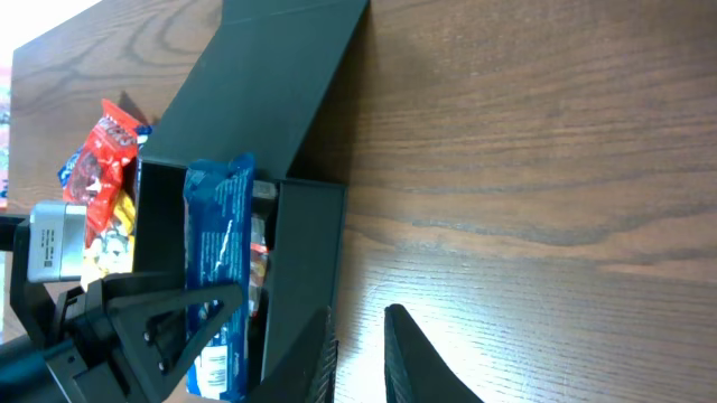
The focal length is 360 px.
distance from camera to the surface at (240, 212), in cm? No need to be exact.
24 cm
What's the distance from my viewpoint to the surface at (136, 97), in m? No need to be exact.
0.52 m
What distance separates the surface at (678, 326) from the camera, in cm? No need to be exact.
20 cm
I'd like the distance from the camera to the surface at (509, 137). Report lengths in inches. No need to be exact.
10 in
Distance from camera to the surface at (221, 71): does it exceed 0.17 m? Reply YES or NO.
YES
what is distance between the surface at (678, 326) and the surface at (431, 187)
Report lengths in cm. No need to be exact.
17 cm
